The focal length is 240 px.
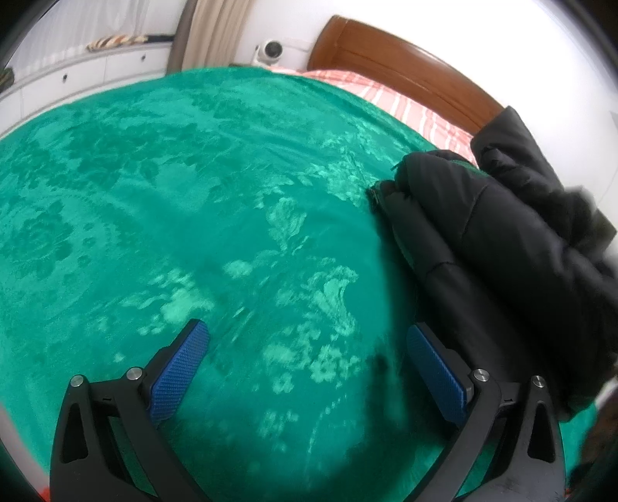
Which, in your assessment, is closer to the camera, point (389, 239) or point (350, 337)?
point (350, 337)

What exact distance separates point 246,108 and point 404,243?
31.1cm

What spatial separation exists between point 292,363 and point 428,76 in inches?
77.80

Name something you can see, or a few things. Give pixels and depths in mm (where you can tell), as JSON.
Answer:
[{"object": "green blanket", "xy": [174, 201], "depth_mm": 151}, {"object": "pink striped sheet", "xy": [406, 104], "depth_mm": 1157}, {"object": "wooden headboard", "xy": [401, 66], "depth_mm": 1236}, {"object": "curtain", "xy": [216, 30]}, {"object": "black padded jacket", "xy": [498, 239]}]

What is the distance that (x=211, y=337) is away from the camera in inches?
4.21

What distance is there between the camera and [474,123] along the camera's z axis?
1.234 meters

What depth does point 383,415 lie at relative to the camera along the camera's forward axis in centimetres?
10.6

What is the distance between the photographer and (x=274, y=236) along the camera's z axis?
0.538 feet

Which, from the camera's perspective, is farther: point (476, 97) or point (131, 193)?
point (476, 97)

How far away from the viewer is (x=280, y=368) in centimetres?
10.9

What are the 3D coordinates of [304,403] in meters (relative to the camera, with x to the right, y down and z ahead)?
(0.000, 0.073, 0.100)

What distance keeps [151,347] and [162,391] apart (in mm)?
40

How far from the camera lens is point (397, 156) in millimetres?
420

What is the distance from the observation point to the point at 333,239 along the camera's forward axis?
183 millimetres

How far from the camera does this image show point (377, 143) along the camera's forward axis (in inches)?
16.74

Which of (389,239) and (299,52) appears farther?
(299,52)

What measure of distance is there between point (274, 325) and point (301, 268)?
44 millimetres

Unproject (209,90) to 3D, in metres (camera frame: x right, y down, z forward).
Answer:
(-0.178, -0.308, 0.335)
